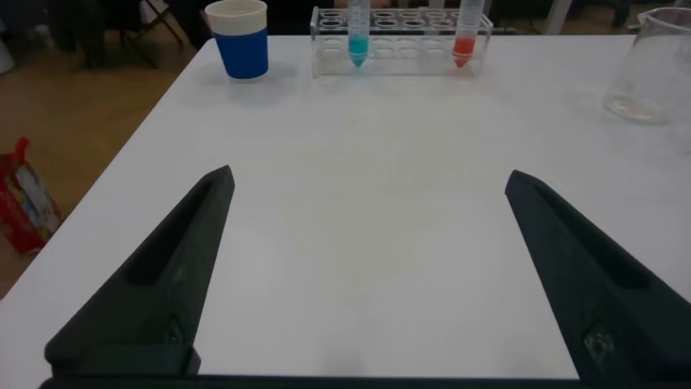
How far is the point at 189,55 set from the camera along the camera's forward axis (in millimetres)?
2345

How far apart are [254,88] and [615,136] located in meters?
0.444

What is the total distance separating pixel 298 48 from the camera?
1.869 feet

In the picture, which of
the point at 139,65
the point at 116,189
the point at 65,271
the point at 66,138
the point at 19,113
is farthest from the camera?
the point at 139,65

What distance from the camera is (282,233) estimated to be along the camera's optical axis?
290 mm

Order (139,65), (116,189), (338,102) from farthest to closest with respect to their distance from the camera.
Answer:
(139,65) > (338,102) > (116,189)

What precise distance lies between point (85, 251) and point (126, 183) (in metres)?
0.082

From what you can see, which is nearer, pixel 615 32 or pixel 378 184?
pixel 378 184

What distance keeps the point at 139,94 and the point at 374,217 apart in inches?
82.68

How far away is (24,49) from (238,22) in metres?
3.024

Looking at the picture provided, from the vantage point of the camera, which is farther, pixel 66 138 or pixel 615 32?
pixel 615 32

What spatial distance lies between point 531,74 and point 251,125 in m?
0.405

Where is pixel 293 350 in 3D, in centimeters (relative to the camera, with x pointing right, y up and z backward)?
(-2.9, -10.0, -22.1)

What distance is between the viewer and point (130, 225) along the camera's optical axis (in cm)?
29.8

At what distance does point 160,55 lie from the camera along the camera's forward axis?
234.6cm

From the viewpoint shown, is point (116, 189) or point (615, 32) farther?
point (615, 32)

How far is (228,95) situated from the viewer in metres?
0.459

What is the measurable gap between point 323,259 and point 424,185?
0.127 m

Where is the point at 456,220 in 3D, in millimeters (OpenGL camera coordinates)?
(101, -24, -300)

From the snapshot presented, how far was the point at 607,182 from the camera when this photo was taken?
334 mm

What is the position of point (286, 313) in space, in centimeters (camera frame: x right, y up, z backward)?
(-3.6, -8.3, -23.9)

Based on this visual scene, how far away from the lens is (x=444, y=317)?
0.237 meters

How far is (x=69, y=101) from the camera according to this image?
1912mm
